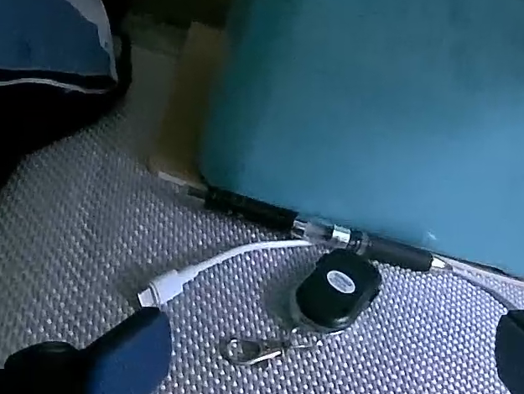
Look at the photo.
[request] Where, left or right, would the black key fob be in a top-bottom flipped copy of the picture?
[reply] right
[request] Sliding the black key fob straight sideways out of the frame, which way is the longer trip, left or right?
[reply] left
